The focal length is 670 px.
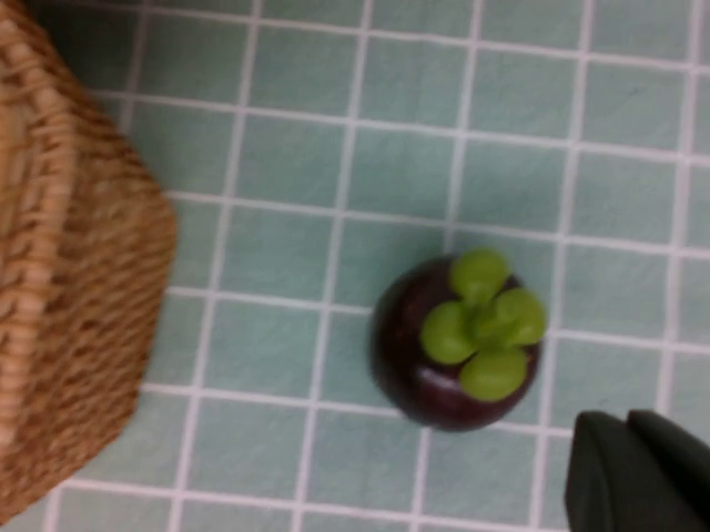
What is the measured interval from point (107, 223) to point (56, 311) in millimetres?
34

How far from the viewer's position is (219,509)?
0.909ft

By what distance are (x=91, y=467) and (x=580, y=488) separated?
223 mm

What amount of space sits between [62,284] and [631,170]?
239 millimetres

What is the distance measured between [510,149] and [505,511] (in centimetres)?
15.6

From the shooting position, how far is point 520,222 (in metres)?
0.296

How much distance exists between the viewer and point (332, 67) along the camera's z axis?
300 millimetres

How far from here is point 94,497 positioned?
0.903 ft

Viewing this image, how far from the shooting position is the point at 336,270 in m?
0.290

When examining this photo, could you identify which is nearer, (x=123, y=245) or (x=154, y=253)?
(x=123, y=245)

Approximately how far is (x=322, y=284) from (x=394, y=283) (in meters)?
0.039

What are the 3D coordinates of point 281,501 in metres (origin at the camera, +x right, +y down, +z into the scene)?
(-0.030, 0.091, 0.279)

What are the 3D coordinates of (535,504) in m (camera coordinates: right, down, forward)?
(0.076, 0.094, 0.284)

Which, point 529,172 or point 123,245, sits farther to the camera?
point 529,172

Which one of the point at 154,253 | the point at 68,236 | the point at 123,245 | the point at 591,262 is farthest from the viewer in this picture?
the point at 591,262

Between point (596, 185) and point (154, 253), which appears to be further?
point (596, 185)

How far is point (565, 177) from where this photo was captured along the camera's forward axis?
29.8 cm

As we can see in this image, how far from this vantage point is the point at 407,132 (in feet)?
0.978

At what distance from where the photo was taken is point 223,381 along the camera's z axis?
0.928 feet

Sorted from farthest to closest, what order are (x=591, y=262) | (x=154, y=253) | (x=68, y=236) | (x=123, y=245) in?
(x=591, y=262) → (x=154, y=253) → (x=123, y=245) → (x=68, y=236)

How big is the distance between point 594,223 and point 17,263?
0.230 metres

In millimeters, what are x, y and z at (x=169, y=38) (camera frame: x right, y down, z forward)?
(-81, -107, 299)

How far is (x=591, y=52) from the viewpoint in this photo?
0.304 metres
